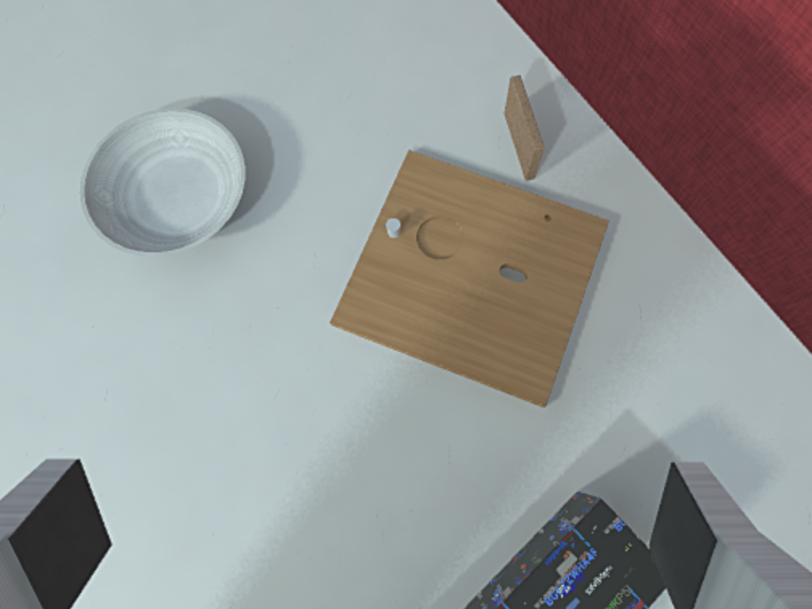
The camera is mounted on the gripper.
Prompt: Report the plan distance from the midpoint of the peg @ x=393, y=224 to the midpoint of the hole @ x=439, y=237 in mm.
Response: 33 millimeters.

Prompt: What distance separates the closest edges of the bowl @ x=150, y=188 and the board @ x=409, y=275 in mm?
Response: 91 millimeters.

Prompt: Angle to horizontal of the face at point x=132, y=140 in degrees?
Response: 48°.

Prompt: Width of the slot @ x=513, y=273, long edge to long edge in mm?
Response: 11 millimeters.

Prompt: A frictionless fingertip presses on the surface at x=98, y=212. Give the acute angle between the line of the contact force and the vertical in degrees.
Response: 52°.

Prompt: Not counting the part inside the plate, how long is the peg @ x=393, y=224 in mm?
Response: 12 millimeters.

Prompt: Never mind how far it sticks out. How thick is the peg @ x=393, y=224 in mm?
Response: 10 millimeters.

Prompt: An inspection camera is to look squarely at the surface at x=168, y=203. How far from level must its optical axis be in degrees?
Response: 90°.

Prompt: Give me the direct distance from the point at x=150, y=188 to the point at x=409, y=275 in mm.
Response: 206 millimeters.

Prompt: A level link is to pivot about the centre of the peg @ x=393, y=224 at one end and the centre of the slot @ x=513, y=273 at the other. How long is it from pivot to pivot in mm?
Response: 90 millimeters.

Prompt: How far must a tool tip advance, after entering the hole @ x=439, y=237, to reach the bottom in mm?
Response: 4 millimeters.

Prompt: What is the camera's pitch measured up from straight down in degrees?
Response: 16°.

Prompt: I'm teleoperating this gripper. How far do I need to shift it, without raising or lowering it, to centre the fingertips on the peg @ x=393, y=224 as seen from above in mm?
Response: 166 millimeters.

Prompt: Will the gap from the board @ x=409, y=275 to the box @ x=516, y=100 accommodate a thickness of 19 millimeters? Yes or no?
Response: No.

